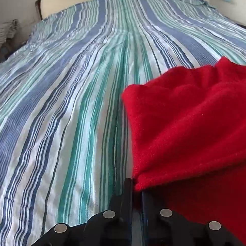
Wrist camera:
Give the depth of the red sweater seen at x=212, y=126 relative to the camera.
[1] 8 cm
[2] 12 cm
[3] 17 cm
[2]

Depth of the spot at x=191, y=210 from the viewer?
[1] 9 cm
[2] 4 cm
[1]

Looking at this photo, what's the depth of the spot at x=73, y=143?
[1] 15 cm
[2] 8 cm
[1]

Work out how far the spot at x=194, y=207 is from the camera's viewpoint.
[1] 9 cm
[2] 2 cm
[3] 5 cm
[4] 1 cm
[1]

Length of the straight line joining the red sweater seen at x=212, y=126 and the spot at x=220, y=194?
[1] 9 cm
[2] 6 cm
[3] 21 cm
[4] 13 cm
[2]

